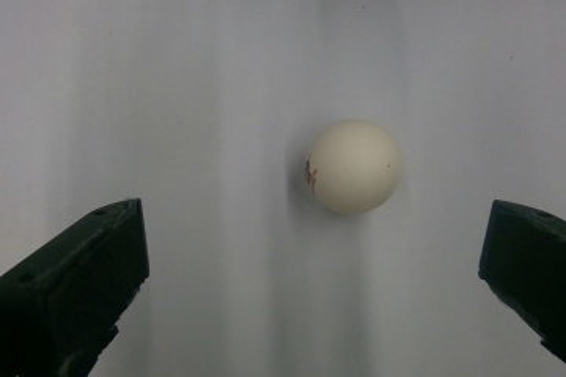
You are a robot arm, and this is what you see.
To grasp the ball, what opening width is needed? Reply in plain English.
Approximately 3.9 cm.

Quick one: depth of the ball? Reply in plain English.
The ball sits about 13.3 cm away.

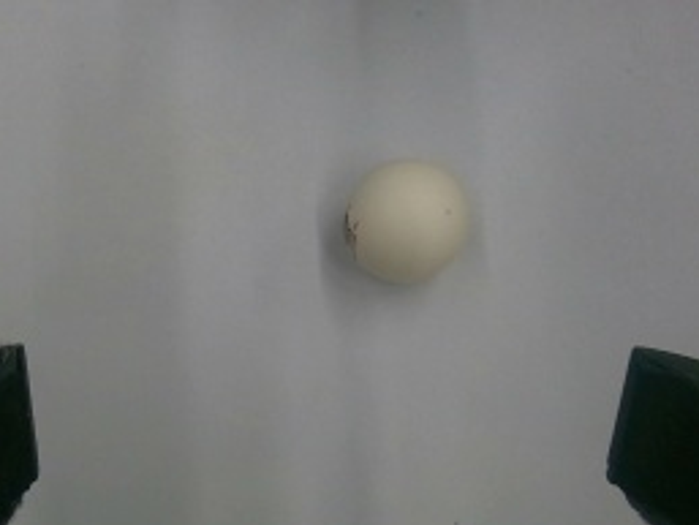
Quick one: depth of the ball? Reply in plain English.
The ball sits about 18.1 cm away.

